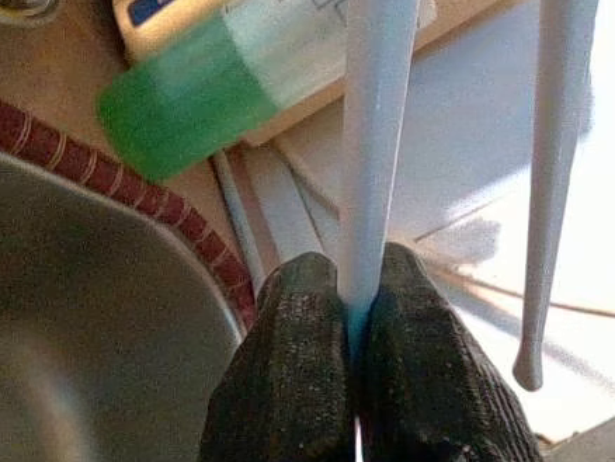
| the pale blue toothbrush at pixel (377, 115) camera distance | 6.8 centimeters |
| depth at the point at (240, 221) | 38.1 centimeters |
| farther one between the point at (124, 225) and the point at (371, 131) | the point at (124, 225) |
